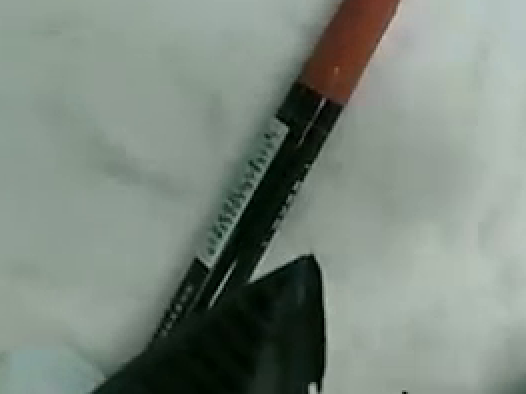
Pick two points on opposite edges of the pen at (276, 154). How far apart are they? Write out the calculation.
Physical size ~ 1.1 cm
Edges: (254, 142), (307, 171)
Apparent size = sqrt((307 - 254)**2 + (171 - 142)**2) = 60 px
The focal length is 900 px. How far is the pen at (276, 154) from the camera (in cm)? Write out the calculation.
Distance = focal length * physical size / apparent size = 900 * 1.1 / 60 = 16.5 cm
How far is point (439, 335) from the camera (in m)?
0.162
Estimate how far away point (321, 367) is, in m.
0.136
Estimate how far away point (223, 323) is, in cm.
11.9
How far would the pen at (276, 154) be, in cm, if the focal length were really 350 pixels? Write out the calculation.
Distance = focal length * physical size / apparent size = 350 * 1.1 / 60 = 6.4 cm
